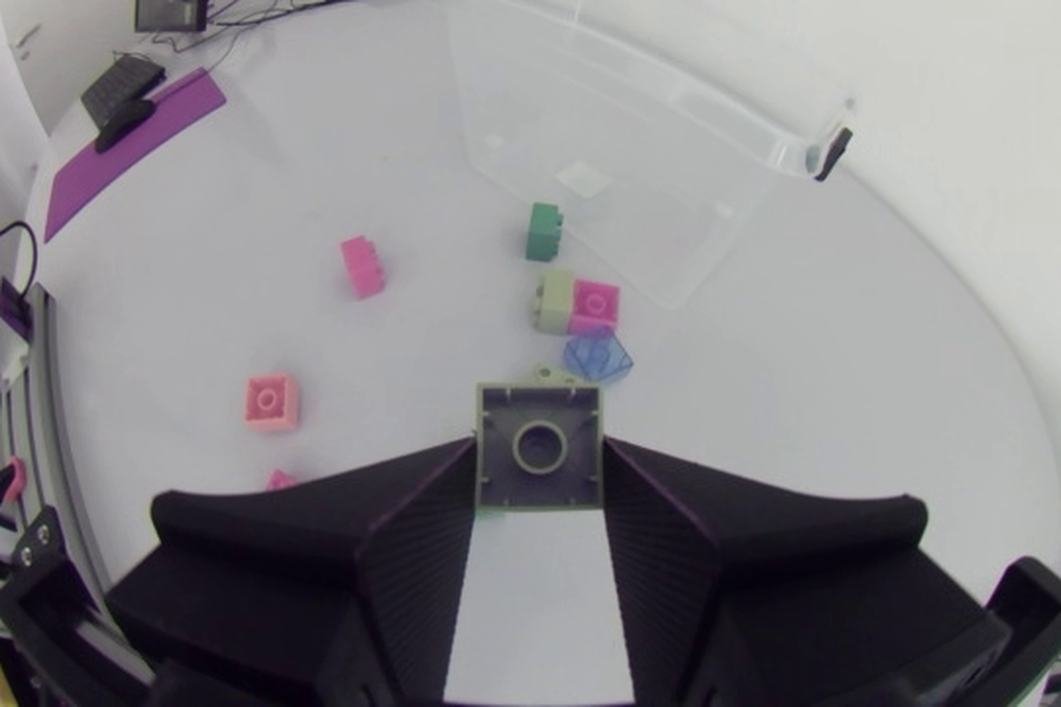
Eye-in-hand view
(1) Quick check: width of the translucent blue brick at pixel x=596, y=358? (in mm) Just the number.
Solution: 32
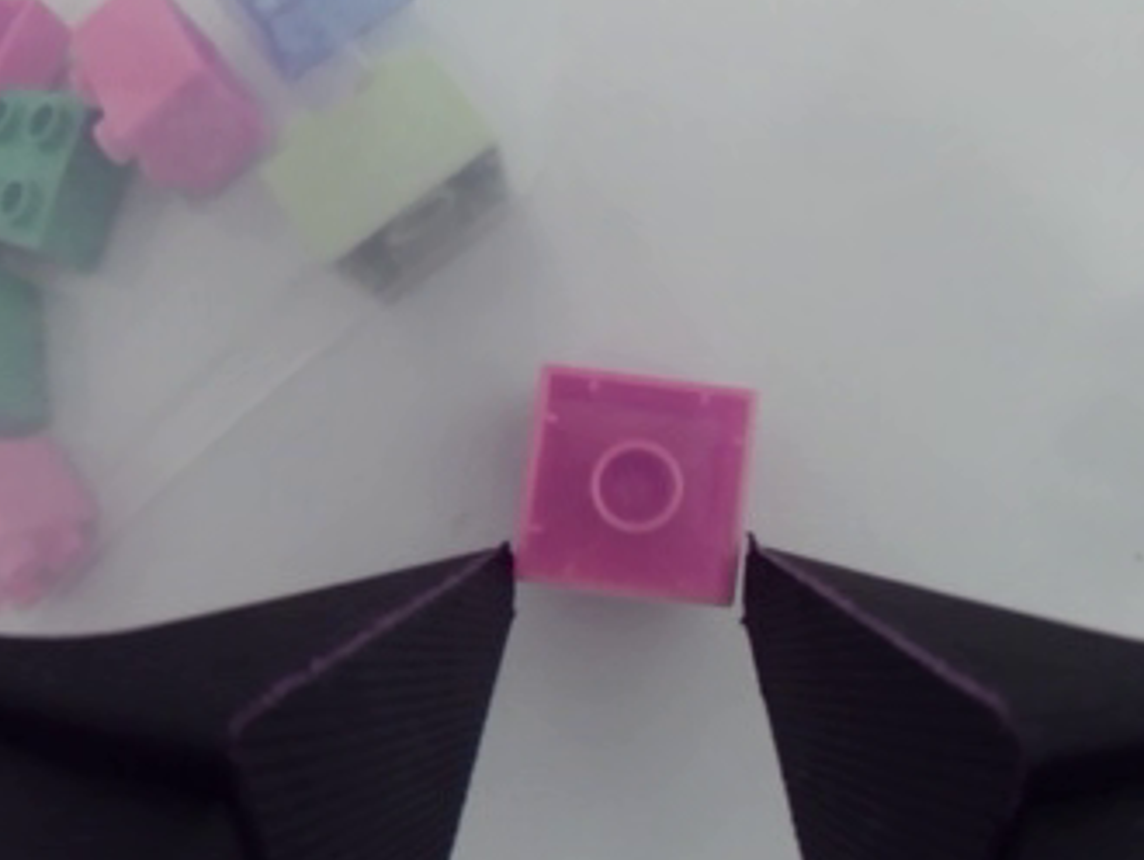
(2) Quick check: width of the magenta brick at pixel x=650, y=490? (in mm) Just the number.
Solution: 31
